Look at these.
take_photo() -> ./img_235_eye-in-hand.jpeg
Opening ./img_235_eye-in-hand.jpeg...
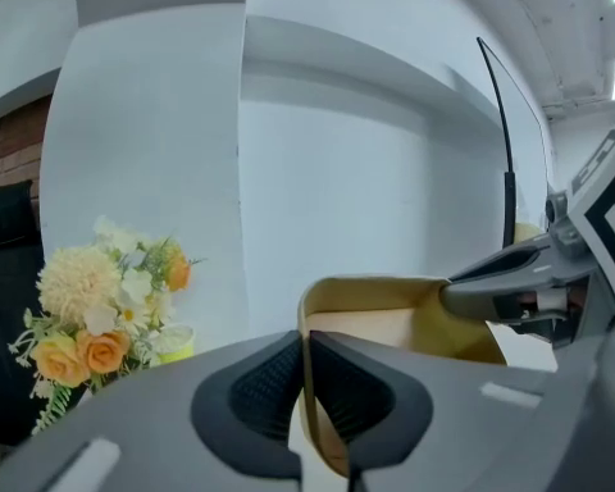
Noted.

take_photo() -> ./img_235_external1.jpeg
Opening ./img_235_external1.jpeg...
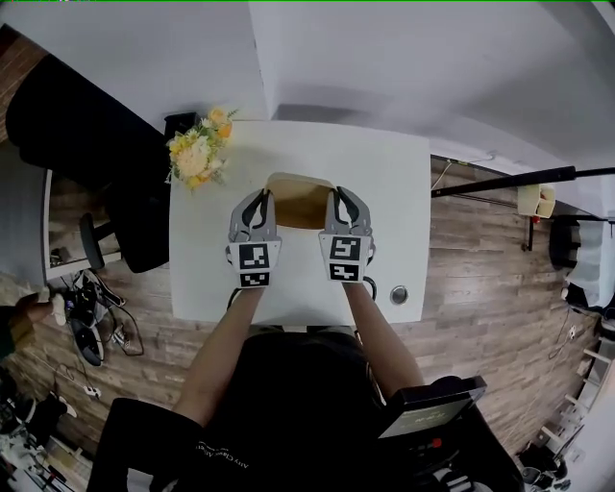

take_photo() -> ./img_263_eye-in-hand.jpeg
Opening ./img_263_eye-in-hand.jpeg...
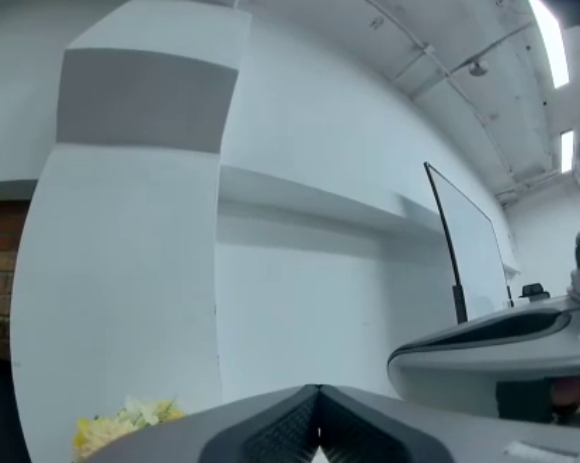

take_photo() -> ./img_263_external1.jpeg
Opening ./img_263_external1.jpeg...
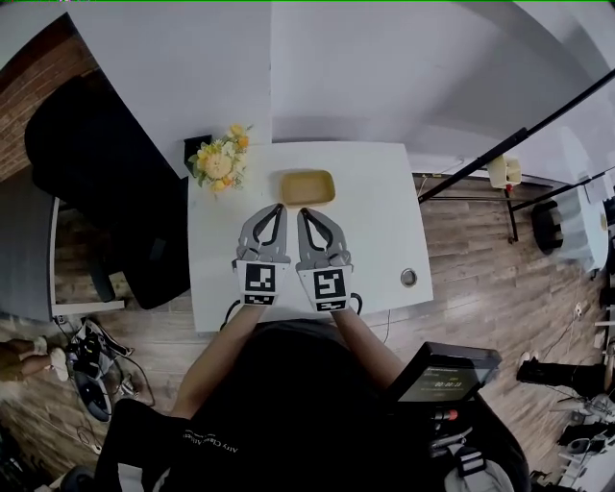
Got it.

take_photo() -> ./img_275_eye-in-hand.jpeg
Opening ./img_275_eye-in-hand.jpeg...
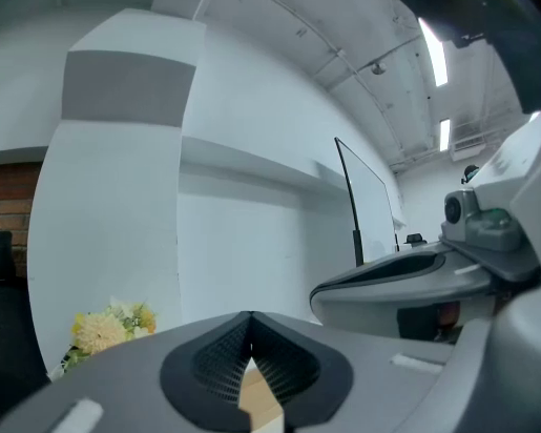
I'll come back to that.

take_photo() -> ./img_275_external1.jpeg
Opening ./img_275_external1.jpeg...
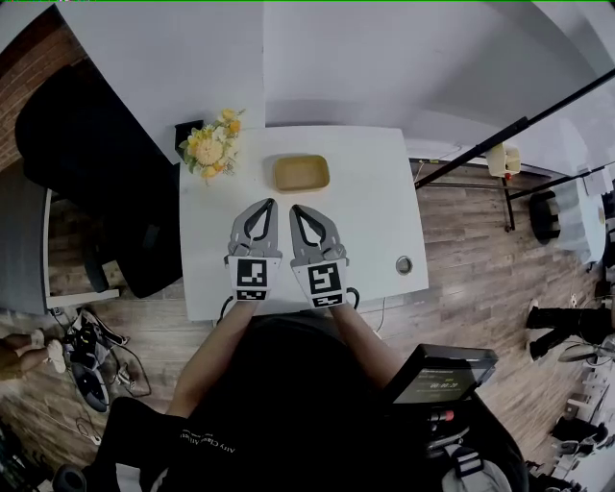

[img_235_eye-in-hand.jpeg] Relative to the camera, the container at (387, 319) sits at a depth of 0.155 metres.
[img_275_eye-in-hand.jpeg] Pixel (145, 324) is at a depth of 0.181 metres.
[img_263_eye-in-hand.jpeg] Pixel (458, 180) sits 1.676 metres from the camera.
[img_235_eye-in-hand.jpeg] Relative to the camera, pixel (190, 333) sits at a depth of 0.273 metres.
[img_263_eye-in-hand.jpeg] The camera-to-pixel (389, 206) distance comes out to 0.836 metres.
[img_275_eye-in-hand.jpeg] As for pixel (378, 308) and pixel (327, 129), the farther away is pixel (327, 129).
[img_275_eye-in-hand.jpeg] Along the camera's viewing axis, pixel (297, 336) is 0.066 metres out.
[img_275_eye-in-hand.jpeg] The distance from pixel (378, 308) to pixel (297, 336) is 0.047 metres.
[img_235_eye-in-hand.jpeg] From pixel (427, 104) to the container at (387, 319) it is 0.930 metres.
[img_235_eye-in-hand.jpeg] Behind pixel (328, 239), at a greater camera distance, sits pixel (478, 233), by 0.333 metres.
